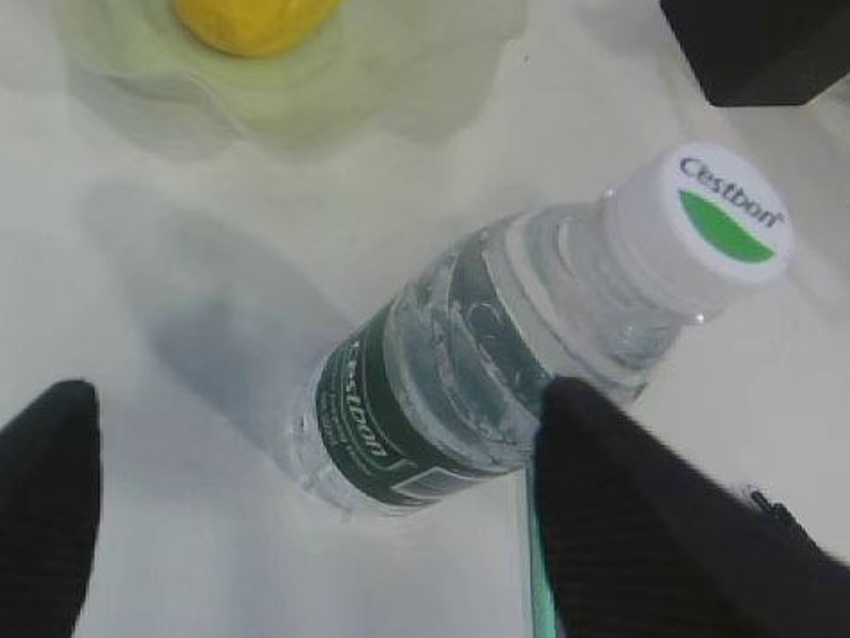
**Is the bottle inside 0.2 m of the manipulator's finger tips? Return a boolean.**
True

